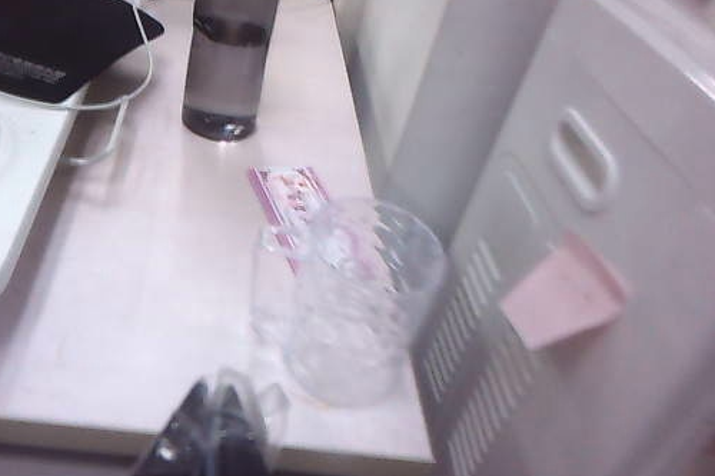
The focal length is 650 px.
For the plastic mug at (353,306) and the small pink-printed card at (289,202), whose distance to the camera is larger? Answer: Farther: the small pink-printed card
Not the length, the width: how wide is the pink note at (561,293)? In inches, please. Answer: I'd estimate 2.9 in.
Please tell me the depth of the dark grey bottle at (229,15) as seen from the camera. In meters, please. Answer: That's 0.529 m.
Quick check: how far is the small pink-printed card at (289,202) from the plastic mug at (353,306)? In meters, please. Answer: Just about 0.195 m.
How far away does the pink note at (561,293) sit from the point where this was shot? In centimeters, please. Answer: About 42.7 cm from the camera.
